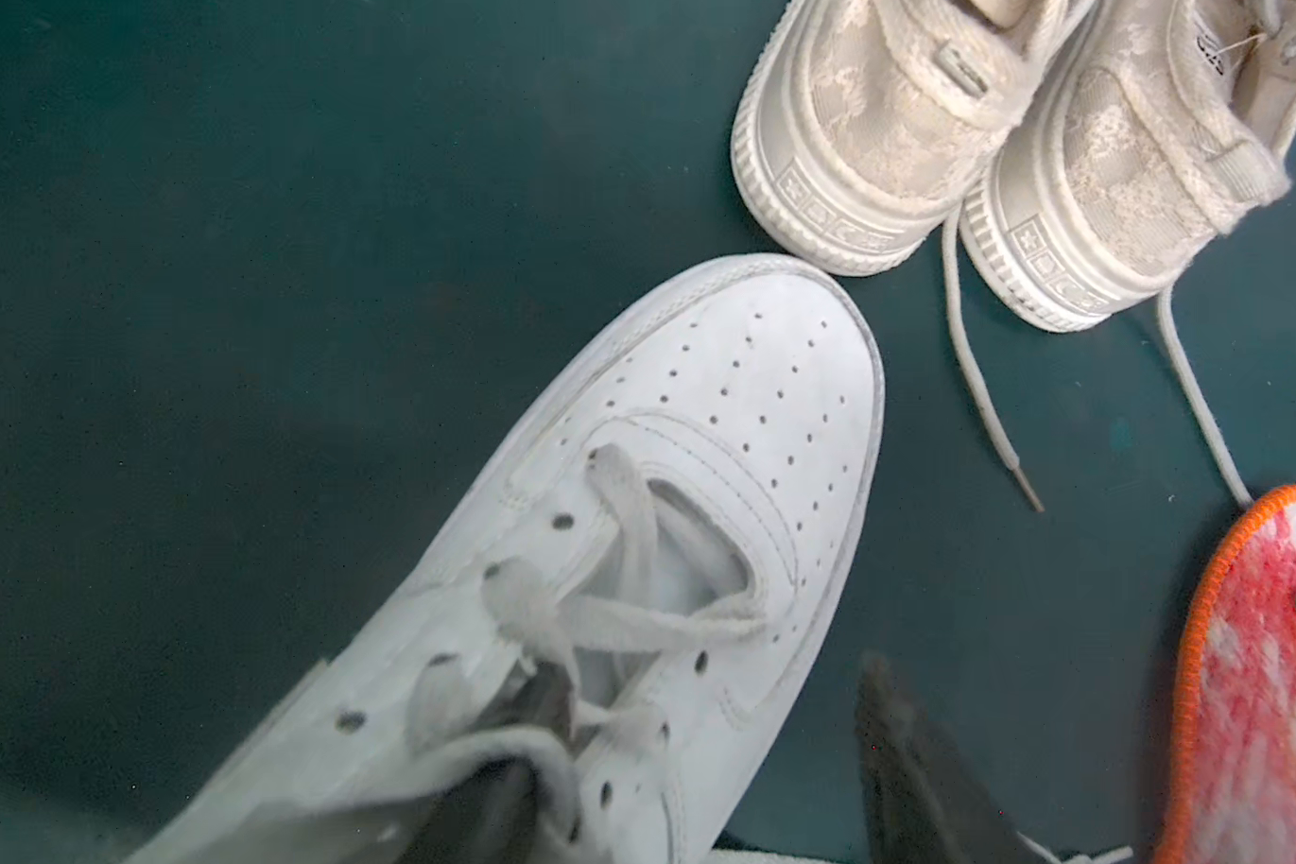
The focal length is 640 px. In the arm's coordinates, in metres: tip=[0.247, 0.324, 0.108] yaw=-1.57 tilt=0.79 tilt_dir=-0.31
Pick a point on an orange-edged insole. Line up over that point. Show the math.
Orange-edged insole: pixel (1263, 651)
Where the gripper would land: (600, 625)
Gap right in the image ≈ 0.253 m
Gap up in the image ≈ -0.015 m
Image right, in the arm's axes = (cos(yaw), sin(yaw)) = (cos(-1.57), sin(-1.57)) = (0.001, -1.000)
Image up, in the arm's axes = (-sin(yaw), cos(yaw)) = (1.000, 0.001)
Move = gap right · image right + gap up · image up = 0.253 · (0.001, -1.000) + (-0.015) · (1.000, 0.001) = (-0.015, -0.253) m
Goal = tip + move = (0.247, 0.324) + (-0.015, -0.253) = (0.232, 0.071) m
Distance to move = √((-0.015)² + (-0.253)²) = 0.253 m
Already lined up (within 0.02 m)? 0.253 ≥ 0.02, so no
